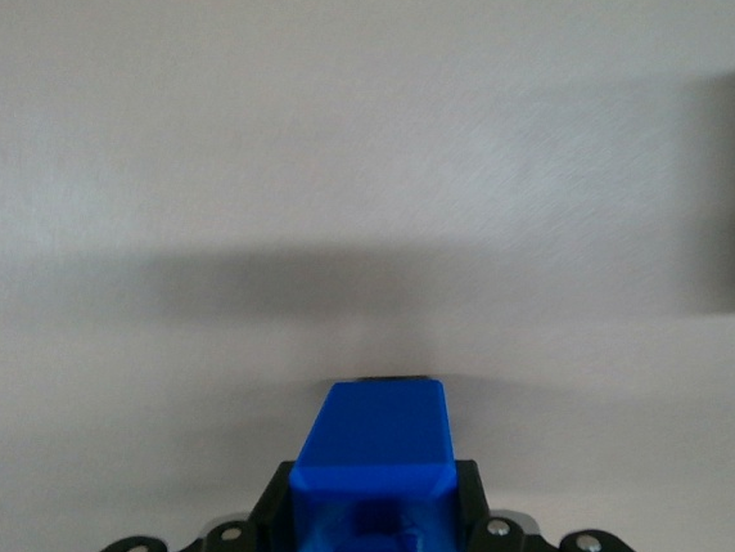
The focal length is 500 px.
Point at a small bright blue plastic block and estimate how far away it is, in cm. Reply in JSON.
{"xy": [374, 470], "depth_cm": 13.3}
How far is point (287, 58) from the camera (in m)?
0.19
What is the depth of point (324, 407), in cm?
17.6
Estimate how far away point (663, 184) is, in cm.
19.7
